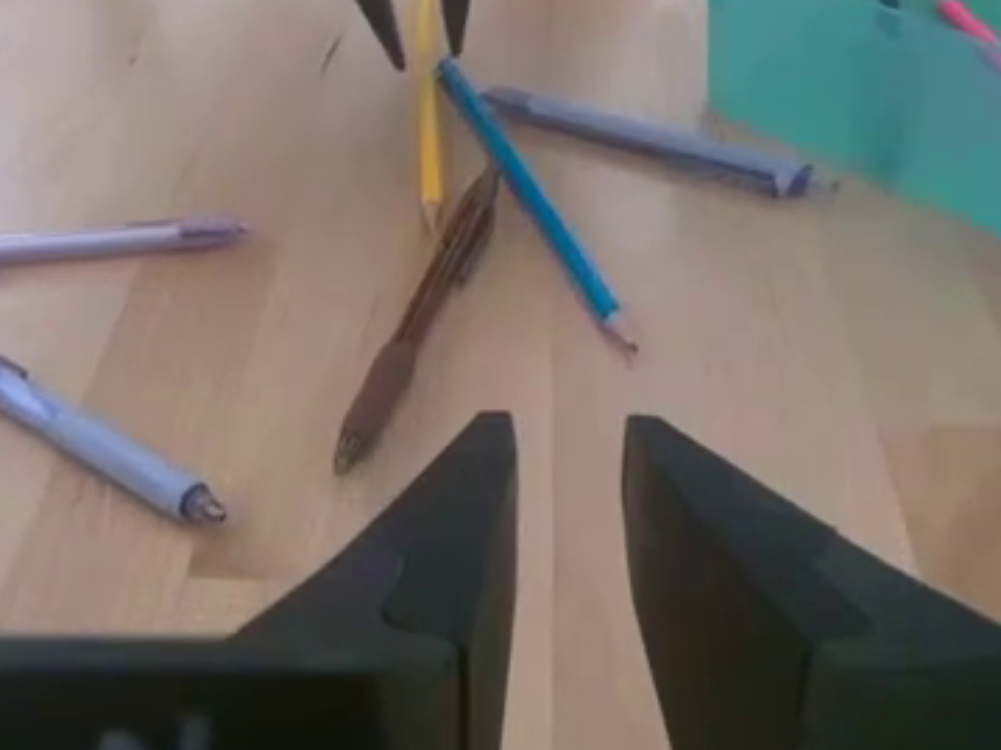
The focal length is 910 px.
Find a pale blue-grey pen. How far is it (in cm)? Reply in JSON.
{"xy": [701, 154], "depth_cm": 33.7}
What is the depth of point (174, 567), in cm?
23.4
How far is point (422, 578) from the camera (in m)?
0.068
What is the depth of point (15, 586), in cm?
23.1
